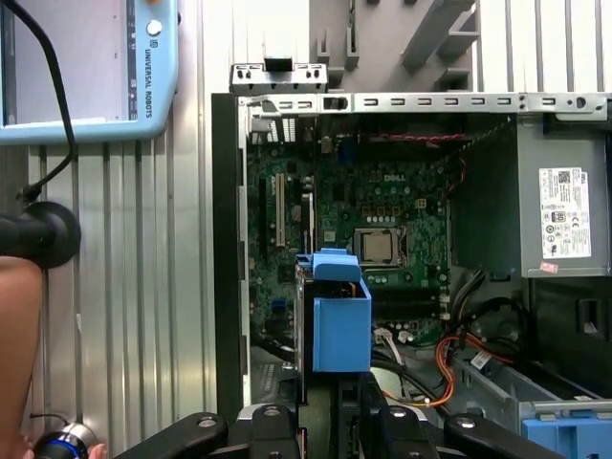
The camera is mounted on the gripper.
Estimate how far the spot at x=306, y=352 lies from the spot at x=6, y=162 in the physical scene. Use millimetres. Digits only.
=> 518
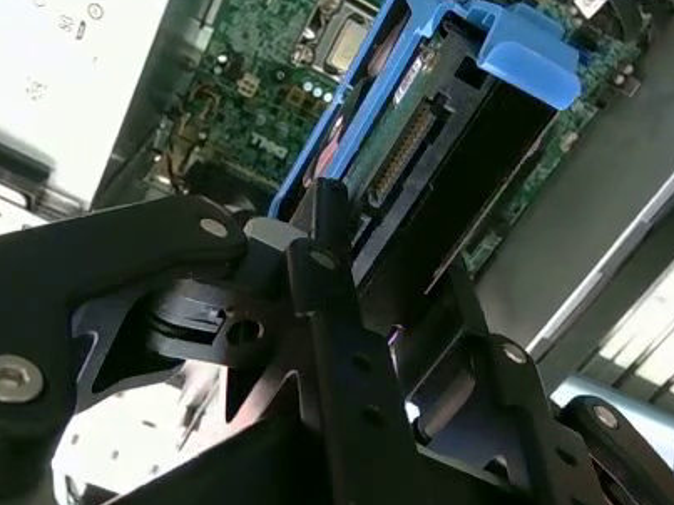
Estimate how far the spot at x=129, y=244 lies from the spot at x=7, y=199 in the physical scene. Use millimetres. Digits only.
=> 247
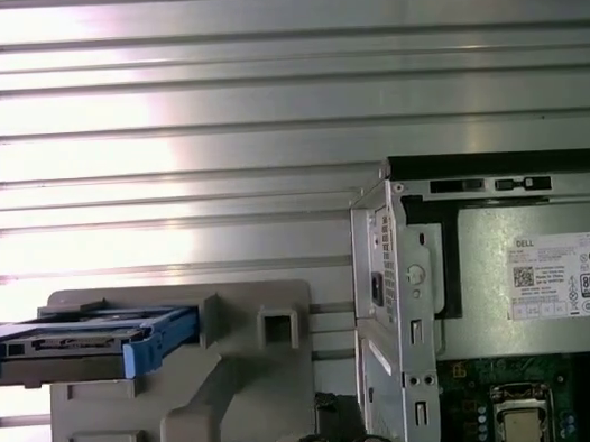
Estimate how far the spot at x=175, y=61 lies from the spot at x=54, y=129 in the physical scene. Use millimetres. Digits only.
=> 120
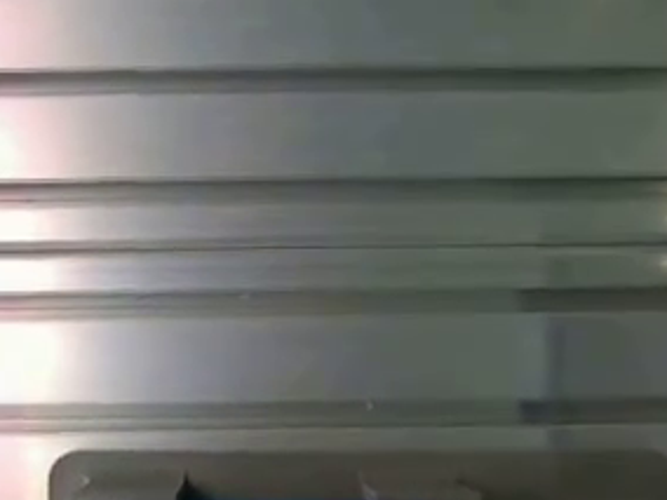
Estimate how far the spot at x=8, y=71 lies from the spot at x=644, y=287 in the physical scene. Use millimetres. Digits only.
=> 239
